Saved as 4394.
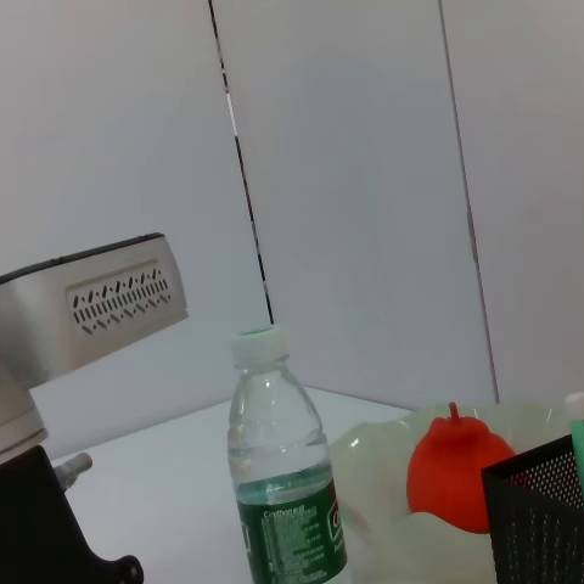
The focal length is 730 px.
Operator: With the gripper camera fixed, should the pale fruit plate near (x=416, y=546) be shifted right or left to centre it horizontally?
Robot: Left
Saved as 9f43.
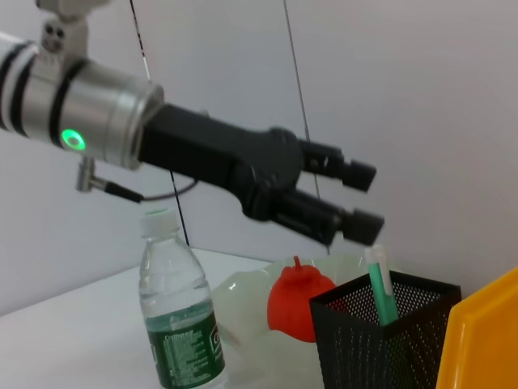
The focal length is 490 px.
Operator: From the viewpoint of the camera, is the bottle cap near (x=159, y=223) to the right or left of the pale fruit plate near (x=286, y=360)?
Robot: Left
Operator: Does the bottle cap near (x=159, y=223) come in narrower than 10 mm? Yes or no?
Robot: No
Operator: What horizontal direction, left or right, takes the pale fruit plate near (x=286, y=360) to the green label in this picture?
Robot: Left
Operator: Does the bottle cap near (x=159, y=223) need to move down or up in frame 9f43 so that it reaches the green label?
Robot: Down
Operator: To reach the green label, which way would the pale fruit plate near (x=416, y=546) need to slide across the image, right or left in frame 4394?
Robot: Left
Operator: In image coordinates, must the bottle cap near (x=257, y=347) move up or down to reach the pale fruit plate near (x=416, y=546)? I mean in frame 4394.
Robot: Down
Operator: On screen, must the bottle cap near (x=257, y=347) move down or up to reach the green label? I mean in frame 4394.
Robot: Down
